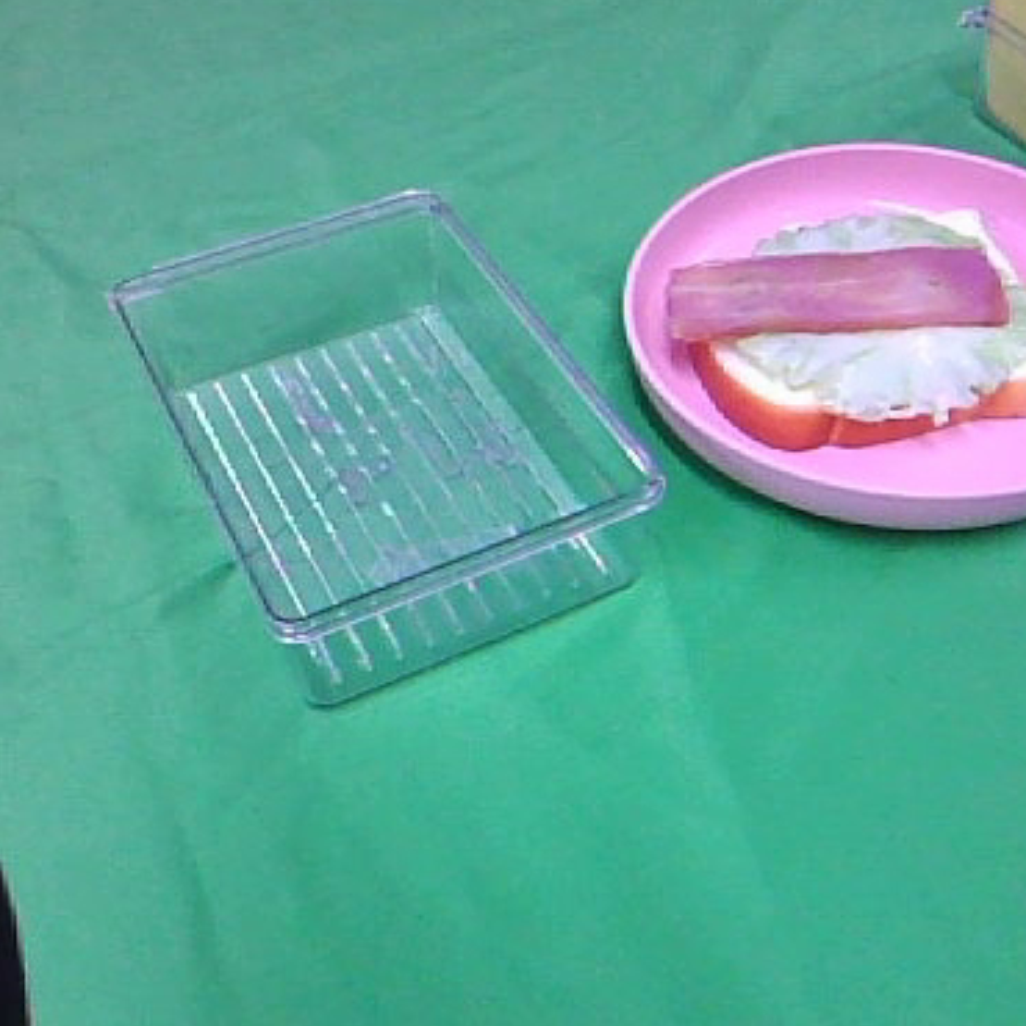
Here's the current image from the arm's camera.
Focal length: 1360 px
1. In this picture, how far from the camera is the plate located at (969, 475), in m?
Roughly 0.493 m from the viewpoint.
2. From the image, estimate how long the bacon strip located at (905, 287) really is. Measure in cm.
Around 12.5 cm long.
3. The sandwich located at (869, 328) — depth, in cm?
Estimated at 51.0 cm.
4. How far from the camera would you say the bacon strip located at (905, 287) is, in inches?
The bacon strip located at (905, 287) sits about 20.4 in away.
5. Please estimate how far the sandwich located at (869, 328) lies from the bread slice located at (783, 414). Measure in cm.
Looks like 5.0 cm.
